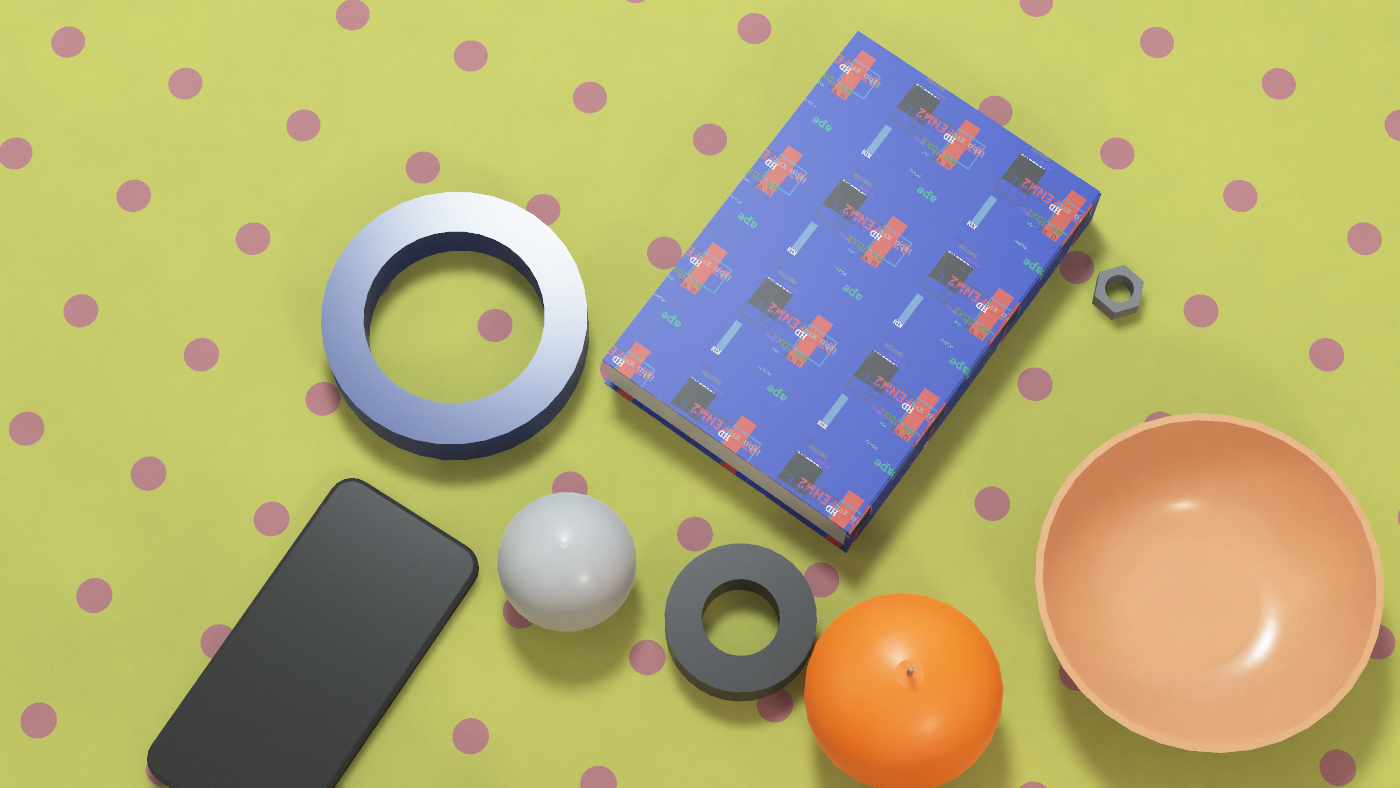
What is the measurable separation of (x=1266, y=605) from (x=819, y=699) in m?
0.200

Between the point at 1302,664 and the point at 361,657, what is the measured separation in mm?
384

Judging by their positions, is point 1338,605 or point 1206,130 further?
point 1206,130

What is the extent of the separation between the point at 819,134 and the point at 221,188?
260mm

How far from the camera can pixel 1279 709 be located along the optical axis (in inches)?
47.02

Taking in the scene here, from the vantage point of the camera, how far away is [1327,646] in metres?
1.203

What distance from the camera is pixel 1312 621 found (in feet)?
3.985

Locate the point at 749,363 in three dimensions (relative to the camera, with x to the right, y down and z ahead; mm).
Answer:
(20, -13, 1226)

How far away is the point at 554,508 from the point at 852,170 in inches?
7.74

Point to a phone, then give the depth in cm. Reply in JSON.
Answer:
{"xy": [318, 649], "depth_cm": 121.6}

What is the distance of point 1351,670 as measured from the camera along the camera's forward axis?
1178mm

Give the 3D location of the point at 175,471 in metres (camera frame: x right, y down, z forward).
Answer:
(-0.221, 0.033, 1.246)

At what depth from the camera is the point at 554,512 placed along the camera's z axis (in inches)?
46.74

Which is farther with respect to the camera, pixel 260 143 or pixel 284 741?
pixel 260 143

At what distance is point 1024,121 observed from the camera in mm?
1294

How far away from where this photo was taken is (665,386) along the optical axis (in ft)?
4.014

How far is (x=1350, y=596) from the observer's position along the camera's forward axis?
1.202m

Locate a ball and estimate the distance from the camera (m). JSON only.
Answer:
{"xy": [566, 562], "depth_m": 1.178}
